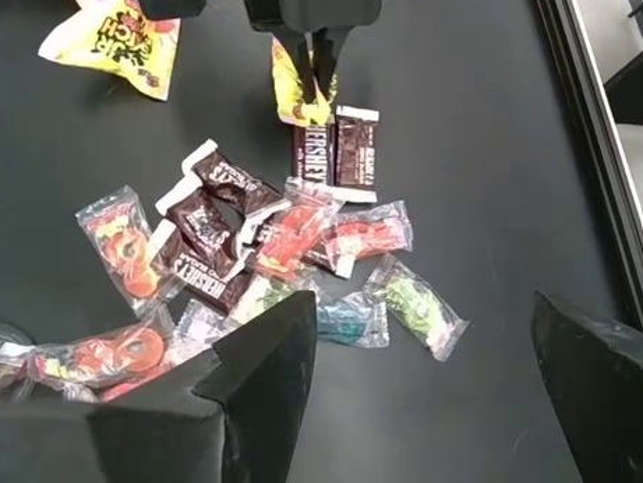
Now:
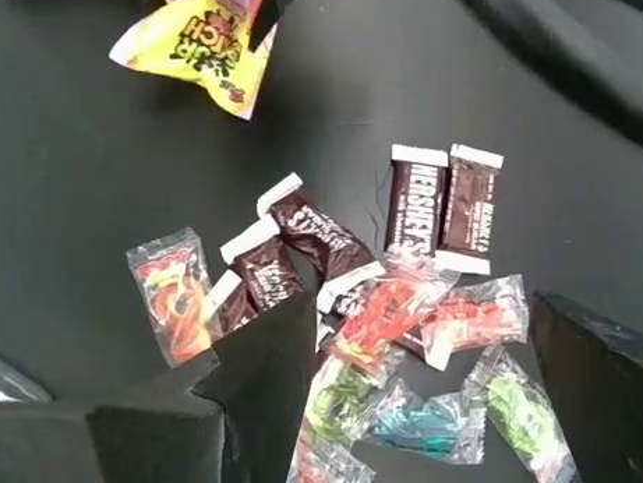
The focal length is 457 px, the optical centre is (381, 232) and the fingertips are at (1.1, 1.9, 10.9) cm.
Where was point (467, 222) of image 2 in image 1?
[355, 164]
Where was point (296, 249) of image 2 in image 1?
[219, 198]
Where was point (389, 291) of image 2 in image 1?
[295, 217]
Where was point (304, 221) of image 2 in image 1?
[222, 173]
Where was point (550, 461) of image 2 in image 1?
[439, 335]
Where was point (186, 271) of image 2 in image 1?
[129, 221]
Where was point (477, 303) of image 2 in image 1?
[369, 223]
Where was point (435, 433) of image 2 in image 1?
[347, 320]
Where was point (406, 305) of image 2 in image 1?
[309, 224]
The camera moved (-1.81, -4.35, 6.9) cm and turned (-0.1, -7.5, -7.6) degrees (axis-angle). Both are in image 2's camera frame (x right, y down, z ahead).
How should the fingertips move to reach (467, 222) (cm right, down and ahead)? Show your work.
In image 1: (355, 164)
Lens distortion: small
Without the rotation = (355, 164) rotated by (0.1, 7.5, 7.6) degrees = (424, 164)
Disparity in y = 164 - 222 = -58 px
Pixels from centre = 164 - 232 = -68 px
Depth = (focal length * move down - pixels from centre * move ahead) / disparity = (457 * (-4.35) - (-68) * 6.9) / (-58) = (-1987.95 - (-469.2)) / (-58) = -1518.75 / (-58) = 26.2 cm
Right of the camera = (x - centre x) * depth / focal length = (467 - 381) * 26.2 / 457 = 4.9 cm
Down from the camera = (y - centre y) * depth / focal length = (222 - 232) * 26.2 / 457 = -0.6 cm
Offset = (right, down, depth) - fingertips = (4.9, -0.6, 26.2) - (1.1, 1.9, 10.9) = (3.8, -2.5, 15.3) cm
Between the fingers? no
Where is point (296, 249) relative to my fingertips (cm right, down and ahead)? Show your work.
In image 1: (219, 198)
Lens distortion: small
Without the rotation = (219, 198) rotated by (0.1, 7.5, 7.6) degrees = (289, 182)
Disparity in y = 182 - 249 = -67 px
Pixels from centre = 182 - 232 = -50 px
Depth = (focal length * move down - pixels from centre * move ahead) / disparity = (457 * (-4.35) - (-50) * 6.9) / (-67) = (-1987.95 - (-345)) / (-67) = -1642.95 / (-67) = 24.5 cm
Right of the camera = (x - centre x) * depth / focal length = (296 - 381) * 24.5 / 457 = -4.6 cm
Down from the camera = (y - centre y) * depth / focal length = (249 - 232) * 24.5 / 457 = 0.9 cm
Offset = (right, down, depth) - fingertips = (-4.6, 0.9, 24.5) - (1.1, 1.9, 10.9) = (-5.7, -1.0, 13.6) cm
Between the fingers? no
